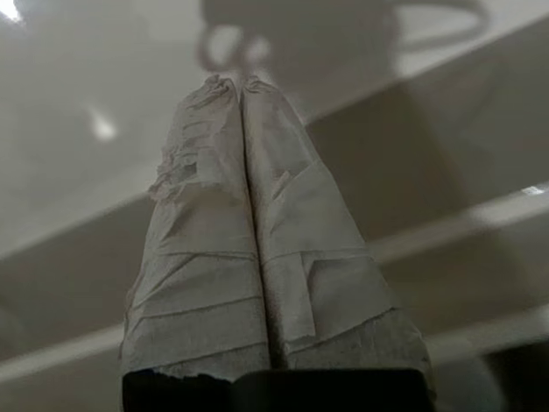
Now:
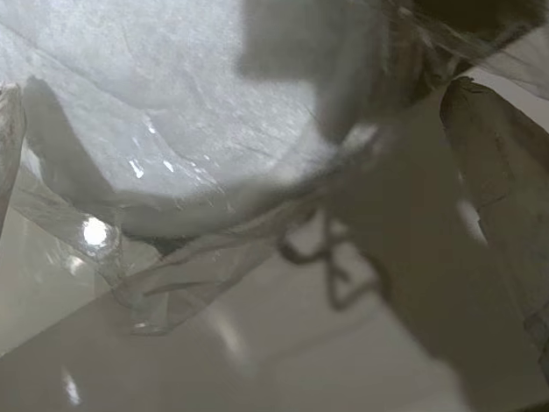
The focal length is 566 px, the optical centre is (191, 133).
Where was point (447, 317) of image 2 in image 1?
[284, 49]
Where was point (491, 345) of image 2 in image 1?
[318, 75]
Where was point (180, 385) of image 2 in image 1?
[46, 120]
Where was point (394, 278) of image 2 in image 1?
[240, 12]
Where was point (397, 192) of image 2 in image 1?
out of view
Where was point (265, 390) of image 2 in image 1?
[124, 122]
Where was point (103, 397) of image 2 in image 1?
out of view
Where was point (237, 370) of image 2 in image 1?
[98, 104]
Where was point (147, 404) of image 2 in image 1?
[16, 140]
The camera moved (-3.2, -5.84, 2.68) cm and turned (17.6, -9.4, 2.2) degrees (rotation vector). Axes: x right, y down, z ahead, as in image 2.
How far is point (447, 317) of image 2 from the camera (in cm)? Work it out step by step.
Match in image 1: (284, 49)
Lens distortion: small
Corrected for the turn = (284, 49) rotated by (-17.6, 9.4, -2.2) degrees = (384, 219)
Shift in y = 219 - 317 = -98 px
Pixels from centre = 219 - 133 = 86 px
Depth = (focal length · move down - pixels from centre · move ahead) / shift = (566 · (-5.84) - 86 · 2.68) / (-98) = (-3305.44 - 230.48) / (-98) = -3535.92 / (-98) = 36.1 cm
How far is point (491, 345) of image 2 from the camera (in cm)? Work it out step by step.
Match in image 1: (318, 75)
Lens distortion: small
Corrected for the turn = (318, 75) rotated by (-17.6, 9.4, -2.2) degrees = (425, 246)
Shift in y = 246 - 345 = -99 px
Pixels from centre = 246 - 133 = 113 px
Depth = (focal length · move down - pixels from centre · move ahead) / shift = (566 · (-5.84) - 113 · 2.68) / (-99) = (-3305.44 - 302.84) / (-99) = -3608.28 / (-99) = 36.4 cm
